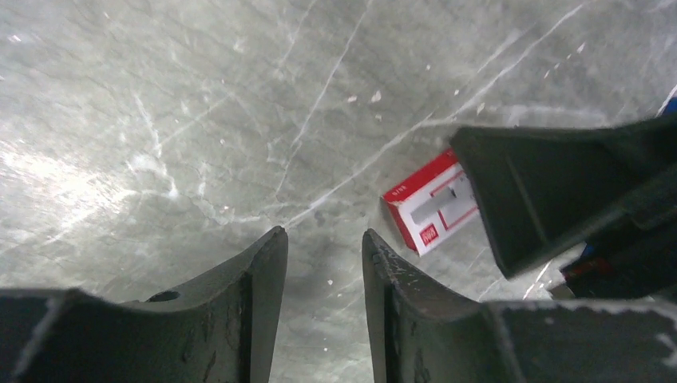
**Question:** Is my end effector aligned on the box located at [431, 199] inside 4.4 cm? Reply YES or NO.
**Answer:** NO

